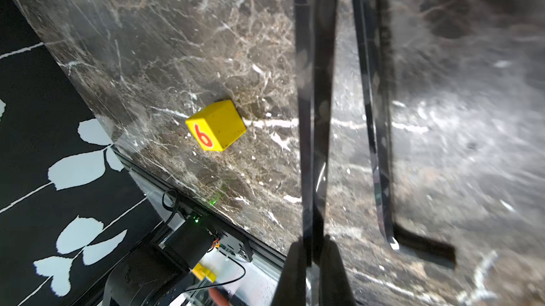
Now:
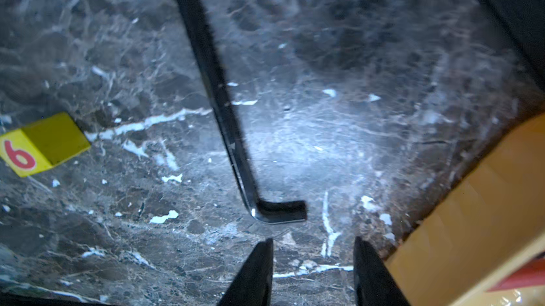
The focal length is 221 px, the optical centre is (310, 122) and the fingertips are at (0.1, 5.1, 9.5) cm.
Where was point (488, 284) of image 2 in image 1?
out of view
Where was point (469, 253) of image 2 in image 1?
out of view
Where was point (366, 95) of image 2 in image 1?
out of view
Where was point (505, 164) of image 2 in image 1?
out of view
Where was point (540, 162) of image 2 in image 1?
out of view
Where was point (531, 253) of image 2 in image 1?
out of view
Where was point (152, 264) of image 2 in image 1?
[281, 225]
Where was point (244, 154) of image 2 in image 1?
[391, 179]
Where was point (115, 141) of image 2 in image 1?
[264, 131]
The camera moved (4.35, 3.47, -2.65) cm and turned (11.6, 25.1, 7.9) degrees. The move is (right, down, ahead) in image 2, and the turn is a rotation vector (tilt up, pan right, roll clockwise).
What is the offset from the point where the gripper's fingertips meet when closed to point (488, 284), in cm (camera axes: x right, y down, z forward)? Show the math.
Same point in image 1: out of view, so can't triangulate
Depth by eye: about 11.3 cm
Right of the camera: about 9.2 cm
Down from the camera: about 7.8 cm
Offset = (right, down, depth) - fingertips = (9.2, 7.8, 11.3) - (0.1, 5.1, 9.5) = (9.1, 2.7, 1.8) cm
Would closing now pinch that exact spot? no
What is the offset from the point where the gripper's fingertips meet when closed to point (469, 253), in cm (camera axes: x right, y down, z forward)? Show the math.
Same point in image 1: out of view, so can't triangulate
Depth by eye: about 12.6 cm
Right of the camera: about 9.1 cm
Down from the camera: about 7.0 cm
Offset = (right, down, depth) - fingertips = (9.1, 7.0, 12.6) - (0.1, 5.1, 9.5) = (9.0, 1.9, 3.1) cm
Would closing now pinch that exact spot? no
